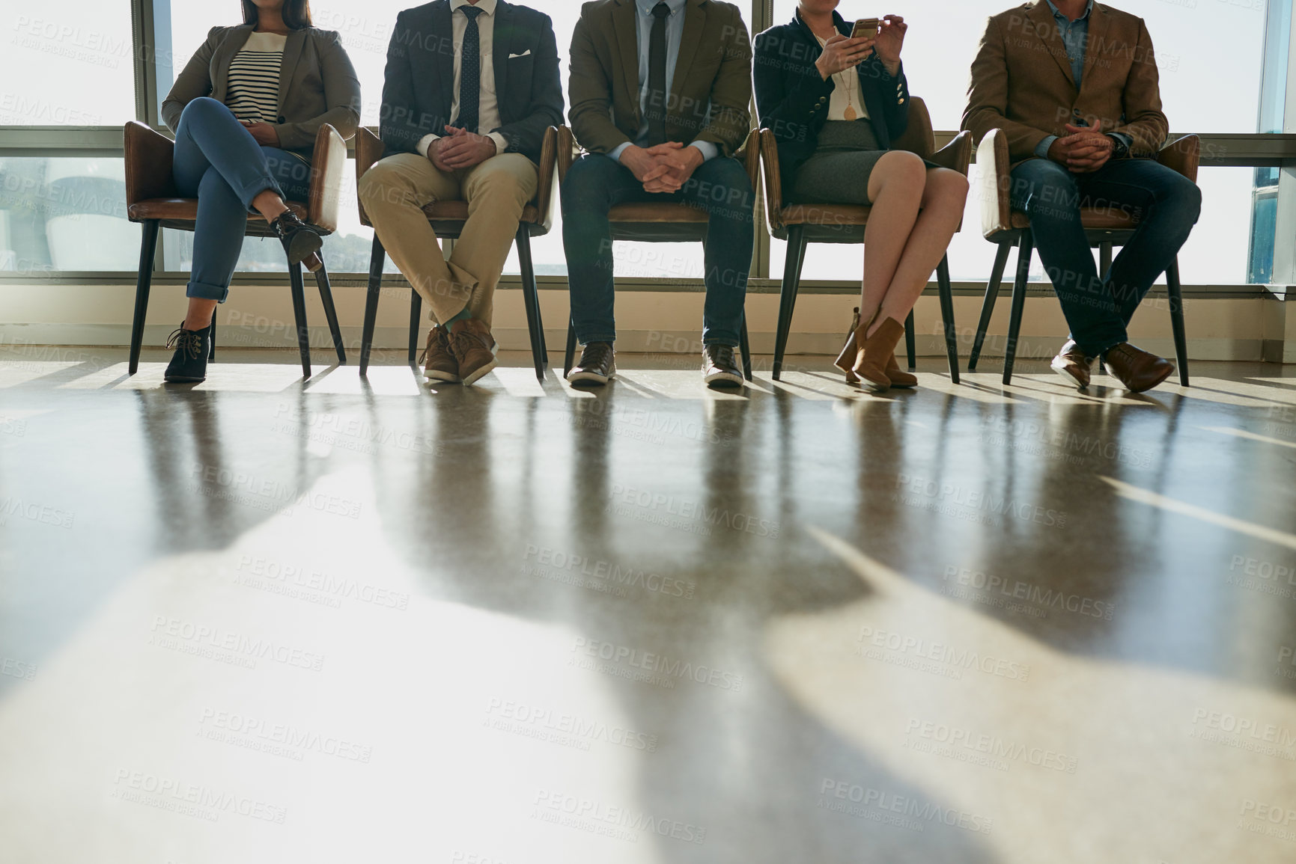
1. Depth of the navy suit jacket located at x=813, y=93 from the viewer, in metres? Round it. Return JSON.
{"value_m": 3.30}
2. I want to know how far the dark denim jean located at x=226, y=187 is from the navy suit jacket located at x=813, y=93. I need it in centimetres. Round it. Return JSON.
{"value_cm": 158}
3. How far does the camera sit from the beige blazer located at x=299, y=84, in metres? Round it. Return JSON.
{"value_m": 3.56}
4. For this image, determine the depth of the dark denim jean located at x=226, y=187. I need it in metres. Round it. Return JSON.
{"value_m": 3.22}
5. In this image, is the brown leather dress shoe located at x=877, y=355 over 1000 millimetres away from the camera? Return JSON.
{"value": true}
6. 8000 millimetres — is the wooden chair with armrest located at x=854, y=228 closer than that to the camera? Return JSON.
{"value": true}
